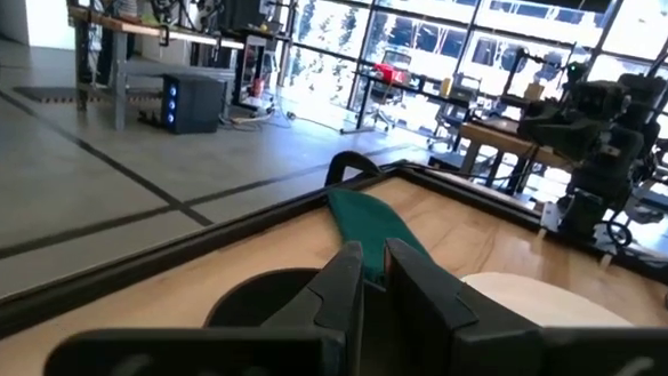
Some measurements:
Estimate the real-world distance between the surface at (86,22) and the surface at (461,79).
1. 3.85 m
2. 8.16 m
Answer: 1
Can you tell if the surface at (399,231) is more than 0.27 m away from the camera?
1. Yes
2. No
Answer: 1
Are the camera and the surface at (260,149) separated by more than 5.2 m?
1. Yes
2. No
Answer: 2
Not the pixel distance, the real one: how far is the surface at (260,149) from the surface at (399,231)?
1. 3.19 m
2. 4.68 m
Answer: 1
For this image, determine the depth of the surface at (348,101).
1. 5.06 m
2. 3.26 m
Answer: 1
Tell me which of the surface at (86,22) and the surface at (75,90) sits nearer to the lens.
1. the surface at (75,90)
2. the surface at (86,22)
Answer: 2
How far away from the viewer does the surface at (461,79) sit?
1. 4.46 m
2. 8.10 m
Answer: 1
